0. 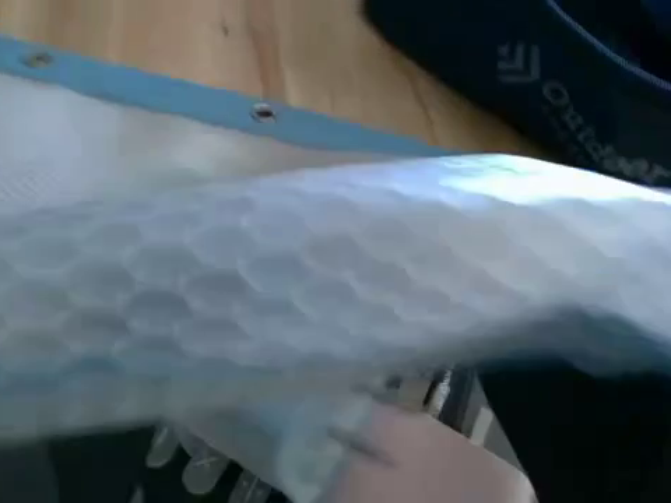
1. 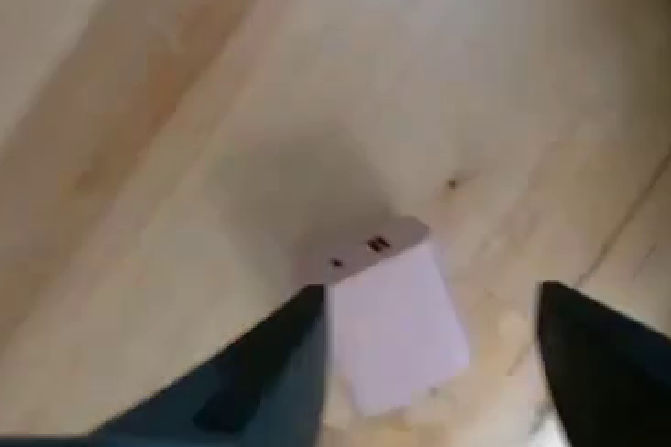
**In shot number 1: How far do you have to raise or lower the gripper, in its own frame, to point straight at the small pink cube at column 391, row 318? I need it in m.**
down: 0.029 m

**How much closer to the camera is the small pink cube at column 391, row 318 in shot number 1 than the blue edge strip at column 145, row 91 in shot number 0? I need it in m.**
0.050 m

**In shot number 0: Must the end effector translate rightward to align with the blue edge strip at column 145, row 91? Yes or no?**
no

